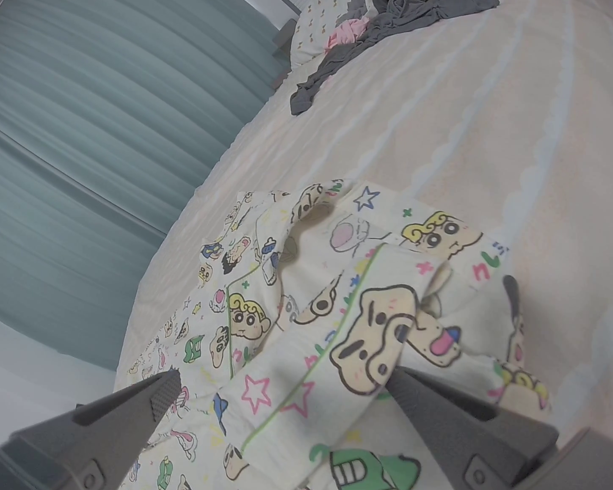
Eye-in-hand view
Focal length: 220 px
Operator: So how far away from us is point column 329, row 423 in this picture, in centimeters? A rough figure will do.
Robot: 9
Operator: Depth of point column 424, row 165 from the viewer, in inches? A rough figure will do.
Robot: 7
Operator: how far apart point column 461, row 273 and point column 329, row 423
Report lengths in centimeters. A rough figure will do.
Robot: 10
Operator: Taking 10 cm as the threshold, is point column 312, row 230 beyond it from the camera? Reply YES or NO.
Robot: YES
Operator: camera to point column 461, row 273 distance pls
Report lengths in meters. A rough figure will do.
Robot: 0.10
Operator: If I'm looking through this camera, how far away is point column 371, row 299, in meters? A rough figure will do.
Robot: 0.11
